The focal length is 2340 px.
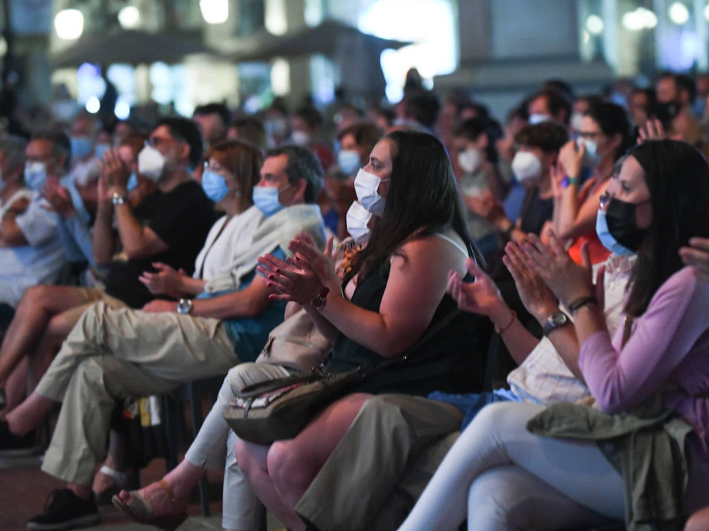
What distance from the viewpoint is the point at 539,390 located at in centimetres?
634

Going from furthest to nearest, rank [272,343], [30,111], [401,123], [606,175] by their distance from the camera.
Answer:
[30,111] → [401,123] → [606,175] → [272,343]

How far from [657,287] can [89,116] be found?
14.4 m

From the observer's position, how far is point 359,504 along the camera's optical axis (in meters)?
6.05

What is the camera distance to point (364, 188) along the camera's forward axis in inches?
282

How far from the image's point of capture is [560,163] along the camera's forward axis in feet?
35.6

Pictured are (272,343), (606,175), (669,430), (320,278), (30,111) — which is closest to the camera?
(669,430)

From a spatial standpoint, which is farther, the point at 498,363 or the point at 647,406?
the point at 498,363

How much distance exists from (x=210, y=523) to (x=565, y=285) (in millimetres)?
3738

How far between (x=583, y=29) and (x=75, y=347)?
1600 cm

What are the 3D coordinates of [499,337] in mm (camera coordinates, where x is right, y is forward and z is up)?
(475, 7674, -237)

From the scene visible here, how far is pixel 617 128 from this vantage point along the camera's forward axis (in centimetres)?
1088

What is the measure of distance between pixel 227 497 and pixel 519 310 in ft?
9.52

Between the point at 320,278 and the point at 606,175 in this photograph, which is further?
the point at 606,175

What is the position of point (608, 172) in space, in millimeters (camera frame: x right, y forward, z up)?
(1144, 10559, 418)

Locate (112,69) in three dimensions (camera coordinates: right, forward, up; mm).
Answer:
(-7583, 73413, 6131)

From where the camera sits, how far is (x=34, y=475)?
10.8 m

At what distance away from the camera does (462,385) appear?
690 centimetres

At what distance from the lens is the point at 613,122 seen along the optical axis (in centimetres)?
1087

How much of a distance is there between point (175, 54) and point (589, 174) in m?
29.2

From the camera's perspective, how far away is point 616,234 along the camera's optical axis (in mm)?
5733

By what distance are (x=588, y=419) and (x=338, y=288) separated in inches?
57.6
